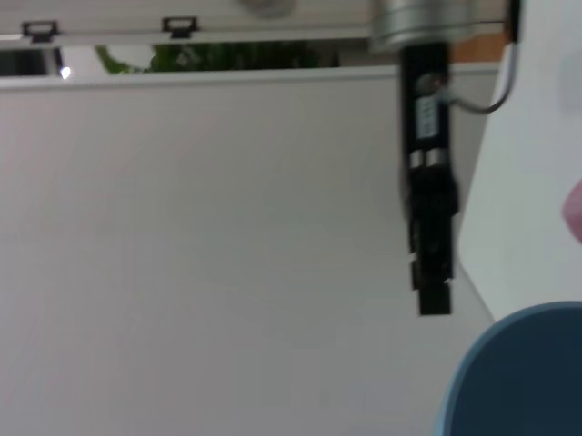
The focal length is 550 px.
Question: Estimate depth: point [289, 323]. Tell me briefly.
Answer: Point [289, 323] sits 24.4 inches from the camera.

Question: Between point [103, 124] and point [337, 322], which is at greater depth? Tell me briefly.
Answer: When point [103, 124] and point [337, 322] are compared by camera distance, the farther is point [103, 124].

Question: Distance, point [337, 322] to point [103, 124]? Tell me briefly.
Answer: The 3D distance between point [337, 322] and point [103, 124] comes to 23.2 inches.

